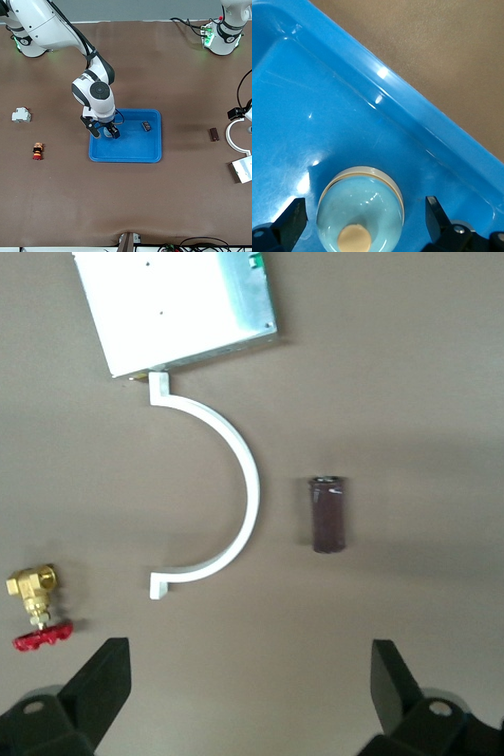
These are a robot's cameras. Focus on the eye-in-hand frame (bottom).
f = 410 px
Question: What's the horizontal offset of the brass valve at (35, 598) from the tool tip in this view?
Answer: 0.216 meters to the left

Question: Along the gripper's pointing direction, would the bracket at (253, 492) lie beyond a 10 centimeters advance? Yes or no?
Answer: Yes

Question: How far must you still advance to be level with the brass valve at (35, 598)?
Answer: 0.215 meters

